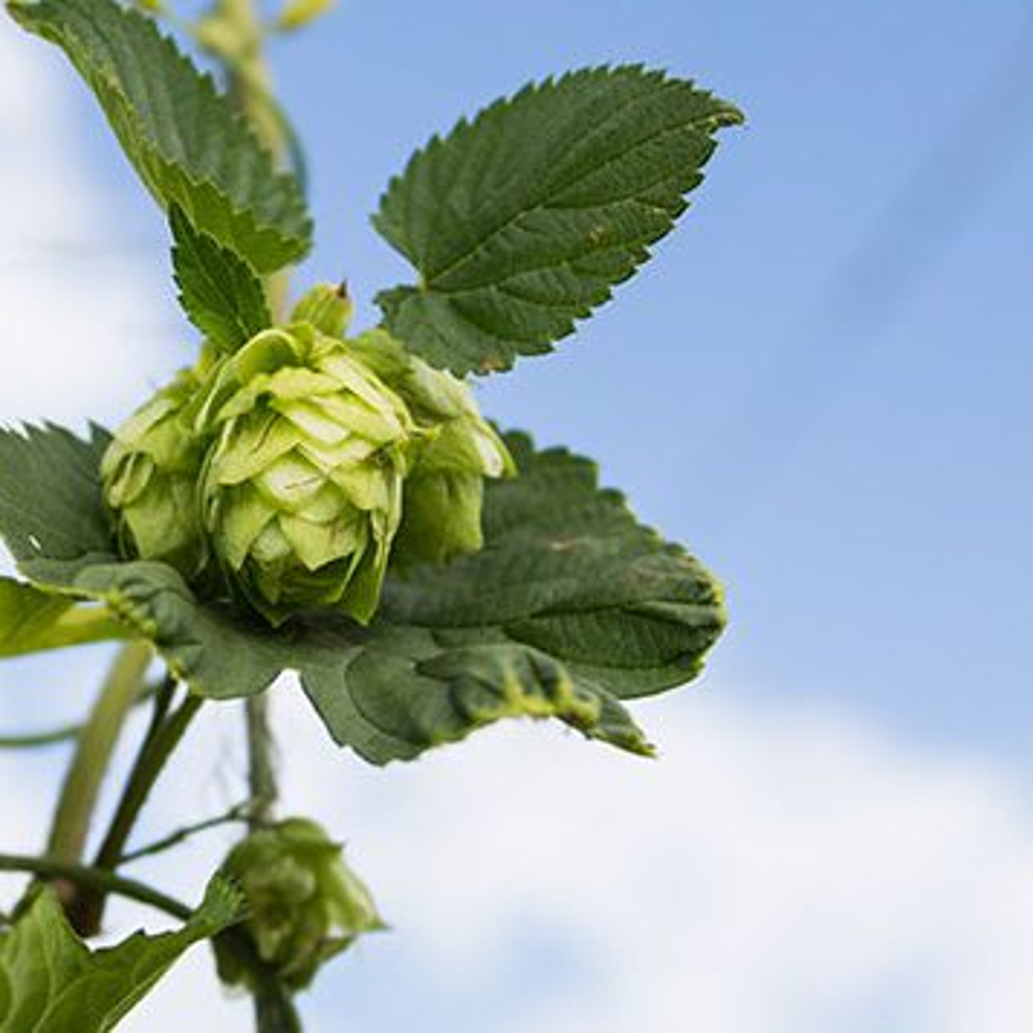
> Find the distance between the small hop cone near (x=302, y=473) and the camera. I need it in m.
0.367 m
> In this image, which is closer: the broad green leaf near (x=429, y=626) or the green stem near (x=10, y=860)?
the broad green leaf
> Between the spot at pixel (x=140, y=452) and the spot at pixel (x=296, y=852), what's closest to the camera?
the spot at pixel (x=140, y=452)
> How far back from the lens is the spot at pixel (x=444, y=377) in m?
0.389 m
> Judge whether the spot at pixel (x=175, y=545) lies more than 0.19 m away from the camera.
yep
> Please give distance of the small hop cone near (x=302, y=473) from the spot at pixel (x=175, y=545). I need it in m.
0.021 m
> Could you work out the distance between the green stem near (x=10, y=860) and the broad green leaf near (x=429, y=626) in m?
0.098 m
